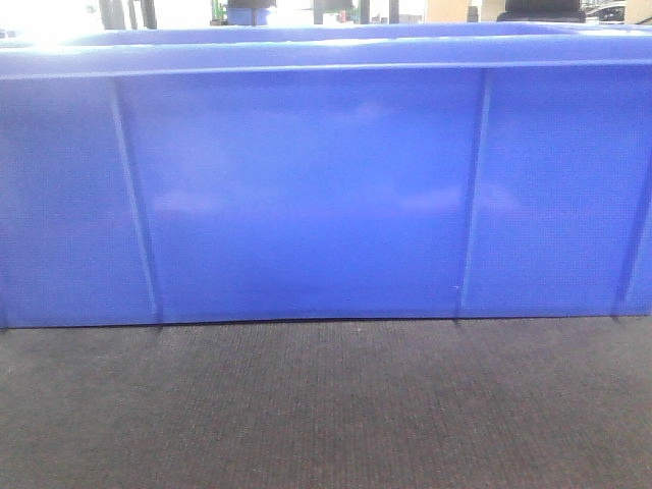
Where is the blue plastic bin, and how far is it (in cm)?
(211, 173), 28.3 cm
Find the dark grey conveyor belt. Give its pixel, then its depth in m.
(550, 402), 0.258 m
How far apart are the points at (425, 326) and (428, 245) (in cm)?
5.8
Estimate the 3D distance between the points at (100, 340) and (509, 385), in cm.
25.0
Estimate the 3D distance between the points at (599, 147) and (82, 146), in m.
0.29
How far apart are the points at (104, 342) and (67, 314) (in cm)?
3.3
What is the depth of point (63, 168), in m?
0.29
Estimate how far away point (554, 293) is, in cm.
32.0
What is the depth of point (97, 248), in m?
0.31
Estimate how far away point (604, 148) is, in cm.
28.2
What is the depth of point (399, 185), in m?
0.28
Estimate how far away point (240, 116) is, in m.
0.27
